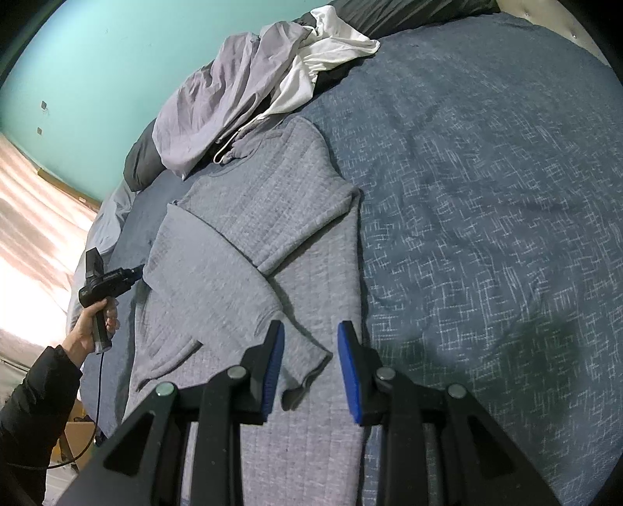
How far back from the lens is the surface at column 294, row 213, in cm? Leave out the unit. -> 27.7
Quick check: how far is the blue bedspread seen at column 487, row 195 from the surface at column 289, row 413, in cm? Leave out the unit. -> 26.9
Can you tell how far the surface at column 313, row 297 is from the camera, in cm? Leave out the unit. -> 22.7
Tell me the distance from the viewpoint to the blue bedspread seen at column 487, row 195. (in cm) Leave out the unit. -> 17.2
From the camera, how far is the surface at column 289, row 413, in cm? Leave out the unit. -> 18.3
